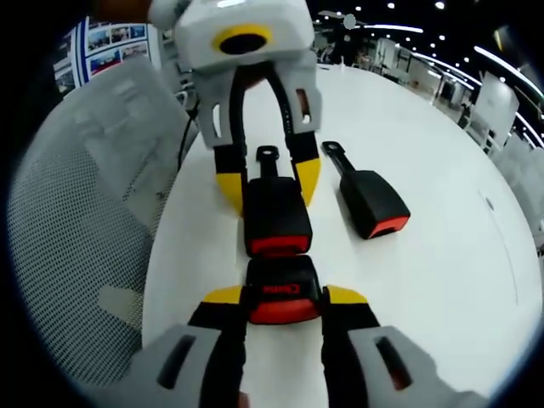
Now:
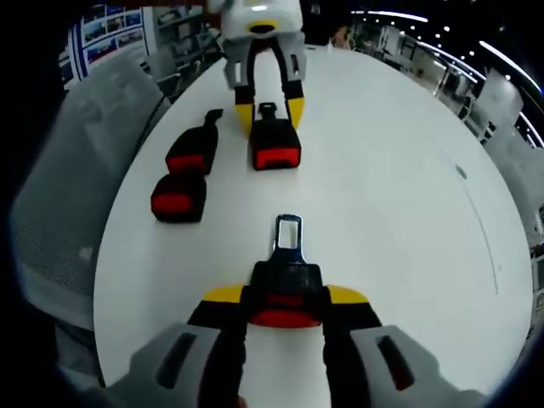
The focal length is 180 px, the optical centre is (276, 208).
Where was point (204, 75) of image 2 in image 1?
hidden
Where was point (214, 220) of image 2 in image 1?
hidden
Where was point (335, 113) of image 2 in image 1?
[394, 155]
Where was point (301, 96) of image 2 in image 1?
moved
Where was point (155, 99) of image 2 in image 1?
[179, 121]
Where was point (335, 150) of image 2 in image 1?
[413, 206]
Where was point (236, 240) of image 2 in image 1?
hidden
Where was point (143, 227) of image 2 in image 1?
hidden
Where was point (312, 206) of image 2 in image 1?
[413, 276]
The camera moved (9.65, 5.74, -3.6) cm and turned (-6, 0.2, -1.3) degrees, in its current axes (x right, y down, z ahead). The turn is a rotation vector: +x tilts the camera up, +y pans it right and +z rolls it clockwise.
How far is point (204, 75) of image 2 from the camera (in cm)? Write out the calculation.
In image 1: hidden, so can't triangulate
Depth: about 41.9 cm
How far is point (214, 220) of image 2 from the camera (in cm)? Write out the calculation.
In image 1: hidden, so can't triangulate
Depth: about 16.1 cm
